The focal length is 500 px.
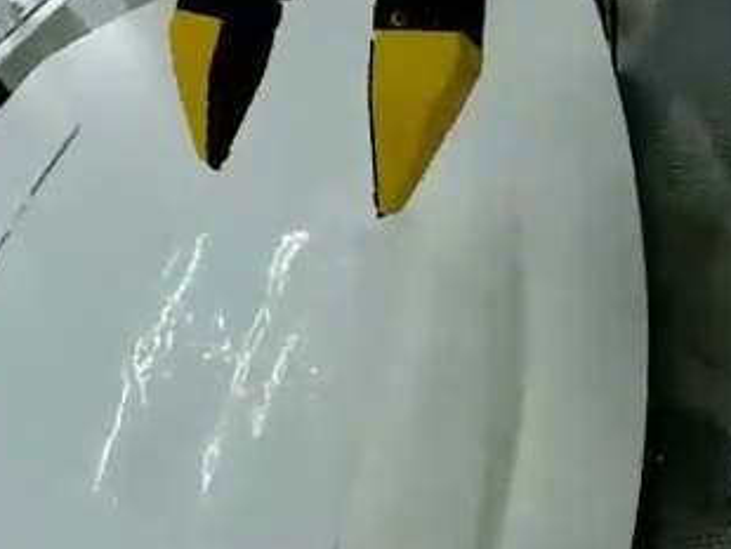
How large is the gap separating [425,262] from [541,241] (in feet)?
0.191

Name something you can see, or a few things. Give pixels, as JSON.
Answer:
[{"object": "clear zip bag", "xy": [227, 354]}]

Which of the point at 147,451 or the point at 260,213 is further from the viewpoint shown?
the point at 260,213

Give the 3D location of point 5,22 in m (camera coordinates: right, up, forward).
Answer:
(-3.559, 2.760, 3.649)

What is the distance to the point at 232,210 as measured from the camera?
1.053 ft

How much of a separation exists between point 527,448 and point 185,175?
1.036ft

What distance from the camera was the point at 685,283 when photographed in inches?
7.58

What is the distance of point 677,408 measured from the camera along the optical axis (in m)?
0.167

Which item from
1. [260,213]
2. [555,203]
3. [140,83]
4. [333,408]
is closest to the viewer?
[333,408]

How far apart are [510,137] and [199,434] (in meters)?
0.237

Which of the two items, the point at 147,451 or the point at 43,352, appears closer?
the point at 147,451

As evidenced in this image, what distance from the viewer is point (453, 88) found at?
0.116 metres

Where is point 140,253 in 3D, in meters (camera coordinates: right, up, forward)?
(-0.160, 0.018, 0.332)

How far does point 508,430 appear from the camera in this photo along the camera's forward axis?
18.6cm

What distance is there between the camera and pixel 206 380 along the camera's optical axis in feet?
0.808

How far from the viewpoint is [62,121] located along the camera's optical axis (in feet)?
1.986

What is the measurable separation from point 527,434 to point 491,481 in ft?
0.076

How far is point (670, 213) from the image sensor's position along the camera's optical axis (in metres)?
0.215
